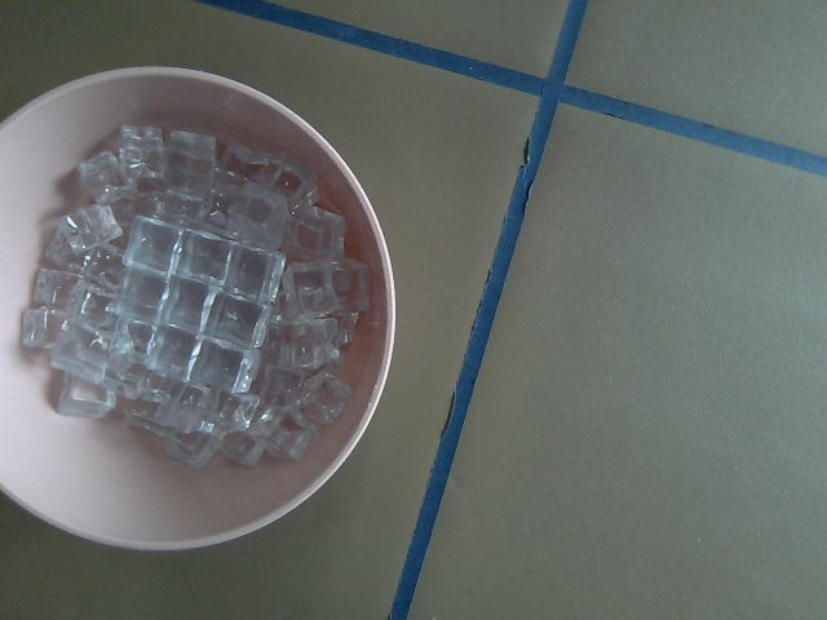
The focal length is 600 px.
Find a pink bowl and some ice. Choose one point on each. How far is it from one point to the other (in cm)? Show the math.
Pink bowl: pixel (98, 478), depth ≈ 28.7 cm
Ice: pixel (84, 399), depth ≈ 29.8 cm
Difference in the image plane ≈ 3.8 cm
Depth difference = 29.8 - 28.7 = 1.1 cm
Total distance = √(difference in the image plane² + depth difference²) = √(3.8² + 1.1²) = 4.0 cm
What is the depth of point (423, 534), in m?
0.342
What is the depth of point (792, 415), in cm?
33.5
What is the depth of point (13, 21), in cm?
34.2
